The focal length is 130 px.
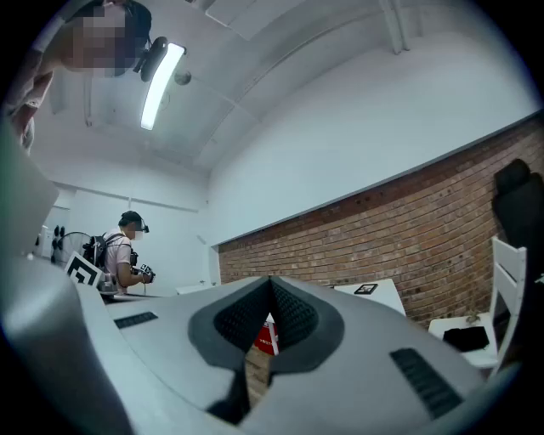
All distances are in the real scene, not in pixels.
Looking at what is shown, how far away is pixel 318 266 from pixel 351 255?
11.80 inches

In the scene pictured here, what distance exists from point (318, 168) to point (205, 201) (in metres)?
2.327

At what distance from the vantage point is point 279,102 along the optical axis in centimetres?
152.3

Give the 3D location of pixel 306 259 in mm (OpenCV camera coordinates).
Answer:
(306, 410, 1134)

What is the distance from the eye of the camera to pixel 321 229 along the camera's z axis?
3.574 ft

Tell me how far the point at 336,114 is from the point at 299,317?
1.471 metres

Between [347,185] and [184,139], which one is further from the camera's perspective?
[184,139]

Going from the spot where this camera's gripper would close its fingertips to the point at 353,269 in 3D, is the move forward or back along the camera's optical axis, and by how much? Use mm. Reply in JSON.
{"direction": "forward", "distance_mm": 751}

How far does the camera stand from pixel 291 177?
47.75 inches

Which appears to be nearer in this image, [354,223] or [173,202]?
[354,223]

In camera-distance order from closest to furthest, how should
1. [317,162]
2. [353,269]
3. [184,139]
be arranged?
[353,269] → [317,162] → [184,139]

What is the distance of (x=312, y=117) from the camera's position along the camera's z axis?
112.7 cm

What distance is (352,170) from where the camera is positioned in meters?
0.844

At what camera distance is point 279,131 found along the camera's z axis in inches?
56.24

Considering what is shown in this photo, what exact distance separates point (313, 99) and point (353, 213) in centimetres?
134.5

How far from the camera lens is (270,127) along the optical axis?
1547mm

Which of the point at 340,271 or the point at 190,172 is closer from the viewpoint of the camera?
the point at 340,271

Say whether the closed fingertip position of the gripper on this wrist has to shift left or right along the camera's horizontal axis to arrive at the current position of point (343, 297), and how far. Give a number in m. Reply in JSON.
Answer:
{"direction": "right", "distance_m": 0.052}

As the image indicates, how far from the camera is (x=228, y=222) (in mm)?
1857

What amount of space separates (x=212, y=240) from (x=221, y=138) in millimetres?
1827

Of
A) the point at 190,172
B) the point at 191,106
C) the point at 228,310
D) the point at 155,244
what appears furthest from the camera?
the point at 190,172

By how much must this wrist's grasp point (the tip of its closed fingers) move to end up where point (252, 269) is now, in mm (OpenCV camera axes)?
(-258, 650, 1464)

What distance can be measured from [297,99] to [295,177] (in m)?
1.126

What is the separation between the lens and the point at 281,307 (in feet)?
0.285

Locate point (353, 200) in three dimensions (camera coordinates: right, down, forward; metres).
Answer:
(0.647, -0.117, 0.942)

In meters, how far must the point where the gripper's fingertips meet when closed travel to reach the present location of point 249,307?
0.033

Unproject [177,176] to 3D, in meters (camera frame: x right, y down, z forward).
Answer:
(-1.972, -0.802, 2.216)
